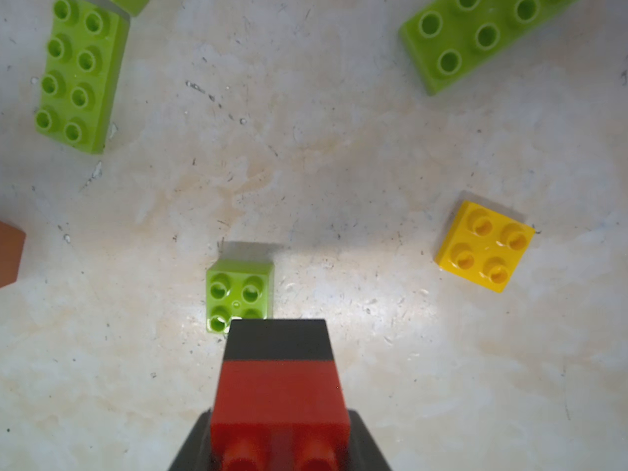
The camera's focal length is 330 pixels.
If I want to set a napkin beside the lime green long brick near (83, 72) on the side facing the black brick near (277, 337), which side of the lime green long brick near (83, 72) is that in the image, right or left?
right

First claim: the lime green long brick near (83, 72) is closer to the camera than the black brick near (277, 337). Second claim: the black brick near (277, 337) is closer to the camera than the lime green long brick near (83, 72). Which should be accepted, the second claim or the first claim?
the second claim

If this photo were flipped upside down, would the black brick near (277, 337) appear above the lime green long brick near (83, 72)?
yes

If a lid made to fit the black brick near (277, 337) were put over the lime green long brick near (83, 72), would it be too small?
yes

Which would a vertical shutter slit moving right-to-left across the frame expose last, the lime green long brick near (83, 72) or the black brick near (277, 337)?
the lime green long brick

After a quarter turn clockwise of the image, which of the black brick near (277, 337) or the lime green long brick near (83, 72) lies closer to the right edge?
the lime green long brick

